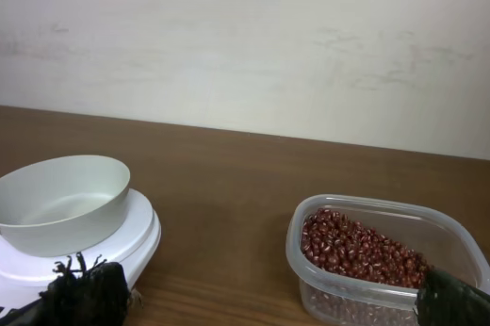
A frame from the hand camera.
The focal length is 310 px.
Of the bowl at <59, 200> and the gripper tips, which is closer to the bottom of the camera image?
The gripper tips are nearer the bottom of the camera image than the bowl at <59, 200>.
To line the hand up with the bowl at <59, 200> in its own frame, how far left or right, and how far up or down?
To line the gripper up with the bowl at <59, 200> in its own frame, it should move 23.7 centimeters left and 9.6 centimeters down.
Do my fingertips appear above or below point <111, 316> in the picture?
In the picture, the fingertips are above point <111, 316>.
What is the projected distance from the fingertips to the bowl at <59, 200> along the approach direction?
Along the gripper's pointing direction, the bowl at <59, 200> lies ahead of the fingertips by 21.1 centimeters.
